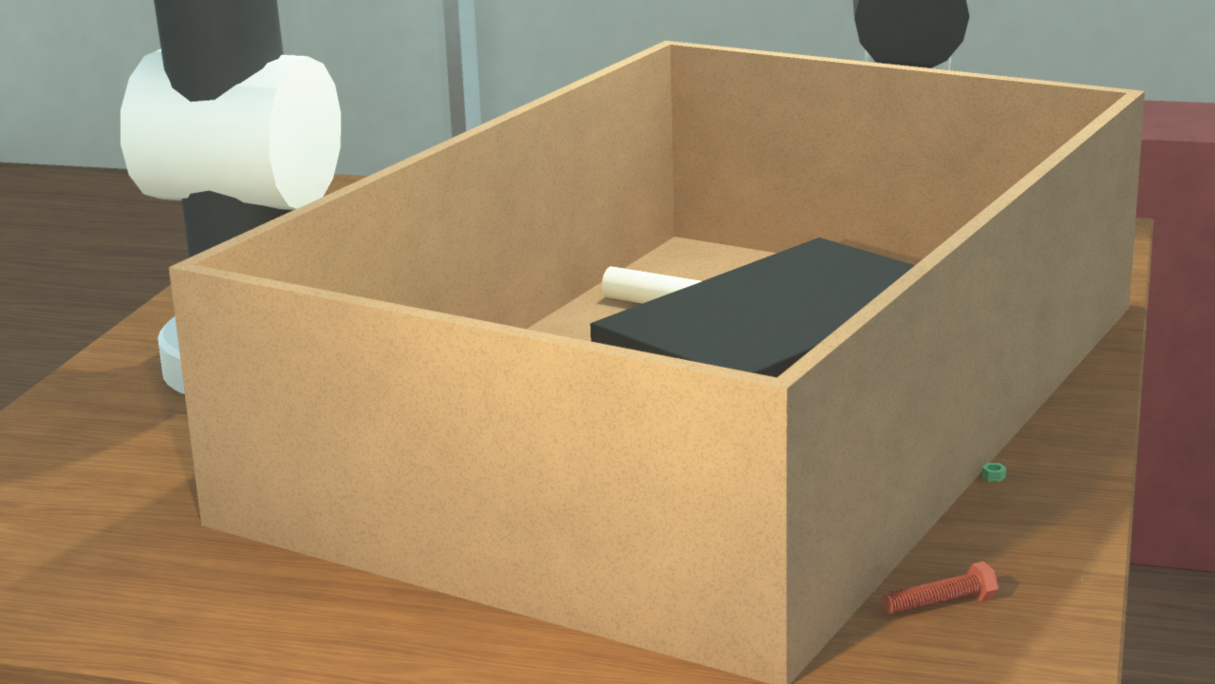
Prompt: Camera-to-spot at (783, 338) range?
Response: 1.31 m

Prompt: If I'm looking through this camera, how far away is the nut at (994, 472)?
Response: 1.22 m

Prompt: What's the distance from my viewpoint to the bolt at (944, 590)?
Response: 1.08 m

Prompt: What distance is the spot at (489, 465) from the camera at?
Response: 1.07 m

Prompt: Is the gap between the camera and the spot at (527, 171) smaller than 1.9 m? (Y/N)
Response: Y

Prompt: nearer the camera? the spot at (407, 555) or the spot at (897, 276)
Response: The spot at (407, 555)

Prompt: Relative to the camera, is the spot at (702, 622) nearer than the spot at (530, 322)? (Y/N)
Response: Y

